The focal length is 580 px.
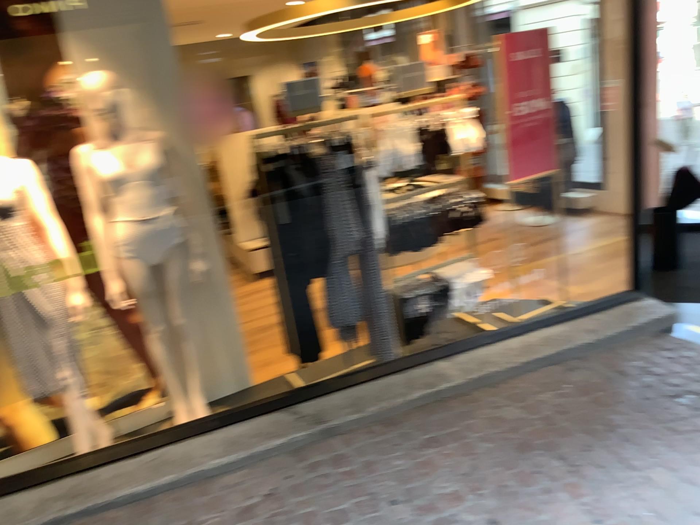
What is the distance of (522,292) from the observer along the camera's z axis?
181 inches

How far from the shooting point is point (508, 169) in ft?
11.2

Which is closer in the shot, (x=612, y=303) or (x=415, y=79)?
(x=415, y=79)

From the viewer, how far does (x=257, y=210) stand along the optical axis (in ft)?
9.19

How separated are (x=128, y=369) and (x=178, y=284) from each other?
57 cm

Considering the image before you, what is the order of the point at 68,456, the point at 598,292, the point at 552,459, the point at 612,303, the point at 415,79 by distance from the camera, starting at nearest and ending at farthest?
the point at 552,459 → the point at 68,456 → the point at 415,79 → the point at 612,303 → the point at 598,292

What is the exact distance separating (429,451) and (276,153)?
1537mm

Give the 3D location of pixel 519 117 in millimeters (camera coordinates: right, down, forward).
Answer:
(1026, -848, 3385)

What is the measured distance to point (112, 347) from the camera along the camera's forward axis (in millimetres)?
3031

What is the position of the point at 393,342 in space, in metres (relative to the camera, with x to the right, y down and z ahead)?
(0.28, 0.45, 3.28)

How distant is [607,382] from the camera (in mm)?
2832

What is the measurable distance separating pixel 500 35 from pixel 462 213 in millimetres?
1024

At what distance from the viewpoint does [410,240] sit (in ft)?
10.5

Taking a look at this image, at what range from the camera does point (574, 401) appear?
2.68m

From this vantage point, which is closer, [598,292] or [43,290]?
[43,290]

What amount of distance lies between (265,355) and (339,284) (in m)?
1.66

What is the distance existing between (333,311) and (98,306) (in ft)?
3.87

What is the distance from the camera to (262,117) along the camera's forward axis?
2852 millimetres

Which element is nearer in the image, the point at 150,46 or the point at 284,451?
the point at 284,451

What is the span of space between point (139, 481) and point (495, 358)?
1.80 metres

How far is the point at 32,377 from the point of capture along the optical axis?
8.21ft

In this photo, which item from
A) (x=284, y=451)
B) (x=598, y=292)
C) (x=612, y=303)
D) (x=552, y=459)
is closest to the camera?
(x=552, y=459)

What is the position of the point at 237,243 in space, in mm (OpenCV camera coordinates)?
(-519, -95, 2840)
